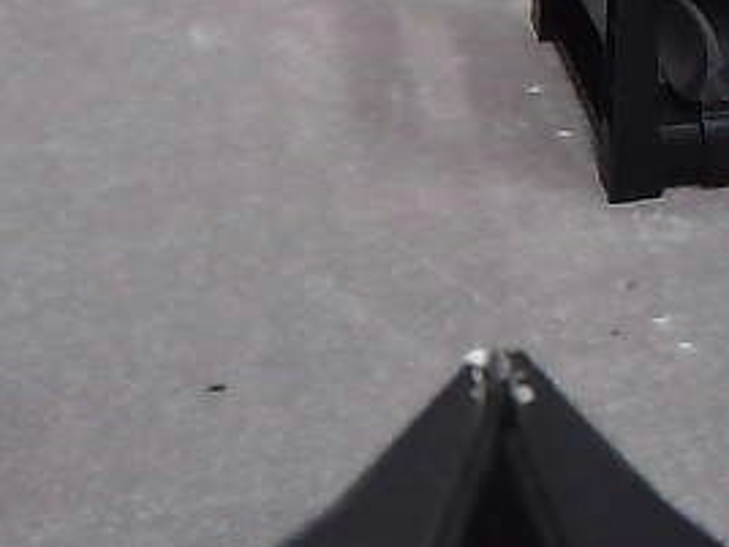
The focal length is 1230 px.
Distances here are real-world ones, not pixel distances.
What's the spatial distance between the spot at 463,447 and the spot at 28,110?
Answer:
35.2 centimeters
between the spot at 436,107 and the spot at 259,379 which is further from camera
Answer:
the spot at 436,107
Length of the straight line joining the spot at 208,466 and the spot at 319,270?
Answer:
7.3 centimeters
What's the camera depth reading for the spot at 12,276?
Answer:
35.7 centimeters
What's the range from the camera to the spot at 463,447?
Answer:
10.7 centimeters
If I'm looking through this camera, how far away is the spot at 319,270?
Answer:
34.7 centimeters
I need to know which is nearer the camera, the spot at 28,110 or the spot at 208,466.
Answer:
the spot at 208,466
